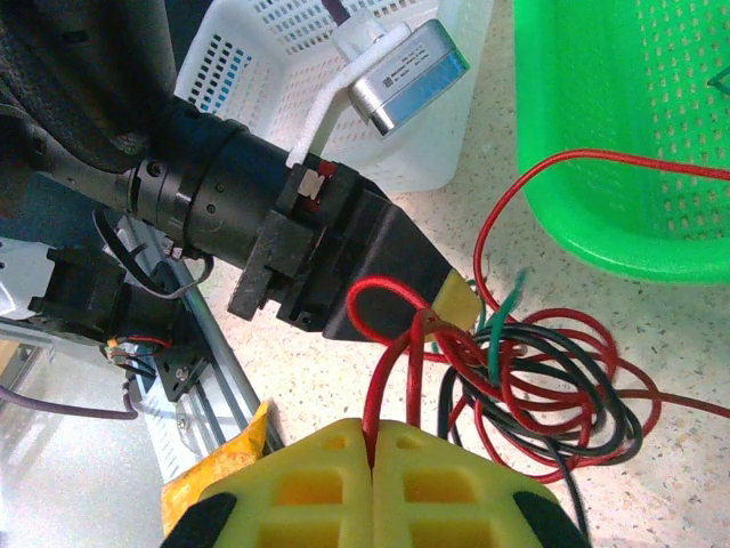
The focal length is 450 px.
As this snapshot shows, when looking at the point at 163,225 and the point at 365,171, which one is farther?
the point at 365,171

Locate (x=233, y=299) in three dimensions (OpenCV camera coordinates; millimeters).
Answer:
(-48, 8, 160)

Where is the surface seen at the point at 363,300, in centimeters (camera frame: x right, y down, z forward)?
(-0.1, 0.9, 17.4)

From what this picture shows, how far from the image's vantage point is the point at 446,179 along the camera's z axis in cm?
33.0

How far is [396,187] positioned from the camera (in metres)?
0.34

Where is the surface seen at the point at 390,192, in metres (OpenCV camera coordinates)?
(0.019, -0.068, 0.355)

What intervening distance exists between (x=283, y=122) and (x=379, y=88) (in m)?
0.38

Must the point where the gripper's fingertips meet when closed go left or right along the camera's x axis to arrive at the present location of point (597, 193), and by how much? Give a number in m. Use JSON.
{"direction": "right", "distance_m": 0.113}

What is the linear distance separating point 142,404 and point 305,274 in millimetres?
437

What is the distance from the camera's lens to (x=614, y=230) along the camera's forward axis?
168 mm

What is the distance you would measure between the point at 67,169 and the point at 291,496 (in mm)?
165

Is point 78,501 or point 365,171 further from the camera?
point 78,501

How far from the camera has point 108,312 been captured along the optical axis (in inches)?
16.83

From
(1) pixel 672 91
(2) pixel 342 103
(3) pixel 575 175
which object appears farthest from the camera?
(1) pixel 672 91

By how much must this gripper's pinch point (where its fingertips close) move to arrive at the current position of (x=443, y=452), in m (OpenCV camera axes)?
(0.012, -0.005, -0.017)

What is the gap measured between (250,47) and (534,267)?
1.415 feet

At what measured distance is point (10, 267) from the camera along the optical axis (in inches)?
14.69

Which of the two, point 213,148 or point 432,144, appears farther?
point 432,144

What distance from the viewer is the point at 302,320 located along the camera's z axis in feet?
0.60

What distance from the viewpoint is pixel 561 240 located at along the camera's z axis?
0.18m

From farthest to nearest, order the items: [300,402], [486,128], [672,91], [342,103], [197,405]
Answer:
1. [197,405]
2. [300,402]
3. [486,128]
4. [672,91]
5. [342,103]

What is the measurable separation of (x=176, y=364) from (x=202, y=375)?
3.8 cm

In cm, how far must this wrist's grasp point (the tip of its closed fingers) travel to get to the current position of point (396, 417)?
22.2

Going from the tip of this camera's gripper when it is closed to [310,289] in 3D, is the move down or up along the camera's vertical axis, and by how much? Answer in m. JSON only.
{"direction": "up", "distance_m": 0.030}

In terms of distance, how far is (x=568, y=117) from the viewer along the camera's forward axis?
211mm

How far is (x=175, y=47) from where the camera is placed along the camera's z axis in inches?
25.56
